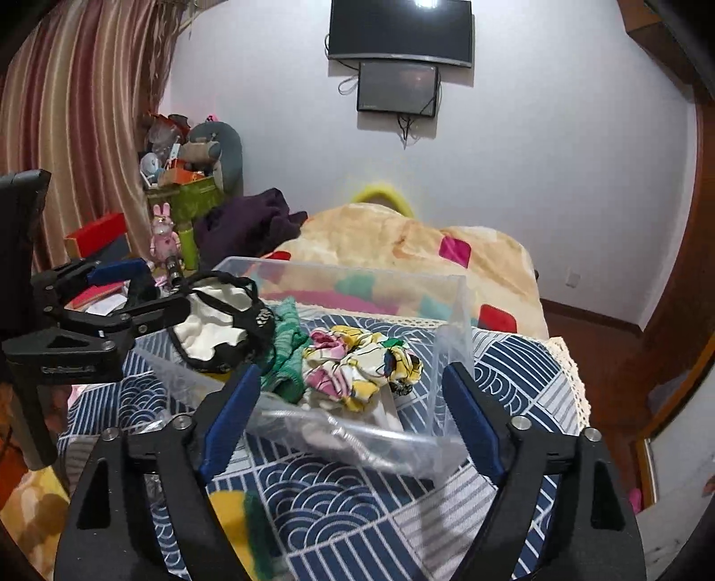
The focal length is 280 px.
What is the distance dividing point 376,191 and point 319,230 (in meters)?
0.817

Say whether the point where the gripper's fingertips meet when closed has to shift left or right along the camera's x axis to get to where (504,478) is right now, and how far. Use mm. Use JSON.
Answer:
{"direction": "right", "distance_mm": 40}

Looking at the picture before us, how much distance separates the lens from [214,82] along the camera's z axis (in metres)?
1.280

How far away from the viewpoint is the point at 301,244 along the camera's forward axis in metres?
0.706

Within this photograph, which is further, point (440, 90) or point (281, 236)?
point (440, 90)

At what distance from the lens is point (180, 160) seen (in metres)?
1.356

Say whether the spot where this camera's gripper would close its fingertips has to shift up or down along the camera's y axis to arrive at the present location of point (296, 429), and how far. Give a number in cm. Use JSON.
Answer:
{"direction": "down", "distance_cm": 4.6}

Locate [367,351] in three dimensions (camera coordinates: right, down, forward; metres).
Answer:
(0.012, 0.036, 0.181)

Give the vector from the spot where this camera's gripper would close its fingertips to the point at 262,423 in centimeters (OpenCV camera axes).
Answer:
(-6.0, 5.0, 4.0)

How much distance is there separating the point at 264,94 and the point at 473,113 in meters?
1.196

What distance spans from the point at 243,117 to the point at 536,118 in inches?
67.45

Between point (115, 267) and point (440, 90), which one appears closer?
point (115, 267)

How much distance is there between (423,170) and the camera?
133.0cm

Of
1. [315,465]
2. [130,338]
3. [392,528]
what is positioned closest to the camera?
[130,338]

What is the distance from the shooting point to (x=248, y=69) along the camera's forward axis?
3.932 feet

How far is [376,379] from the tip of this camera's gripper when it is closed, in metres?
0.041

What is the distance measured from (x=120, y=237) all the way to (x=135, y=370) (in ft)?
3.202

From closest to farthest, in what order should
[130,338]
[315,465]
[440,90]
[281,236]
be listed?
1. [130,338]
2. [315,465]
3. [281,236]
4. [440,90]

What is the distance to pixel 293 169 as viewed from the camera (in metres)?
1.523

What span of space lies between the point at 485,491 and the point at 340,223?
2.366ft

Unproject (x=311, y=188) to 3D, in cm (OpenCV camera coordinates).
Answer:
(-22.6, -65.2, 156.0)

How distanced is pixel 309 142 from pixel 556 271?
1676 millimetres

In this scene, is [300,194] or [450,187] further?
[300,194]

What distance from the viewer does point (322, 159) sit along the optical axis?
1.445m

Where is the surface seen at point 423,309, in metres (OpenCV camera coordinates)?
(0.076, 0.013, 0.277)

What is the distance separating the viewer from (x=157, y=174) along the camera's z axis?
4.353 feet

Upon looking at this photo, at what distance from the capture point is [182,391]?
191mm
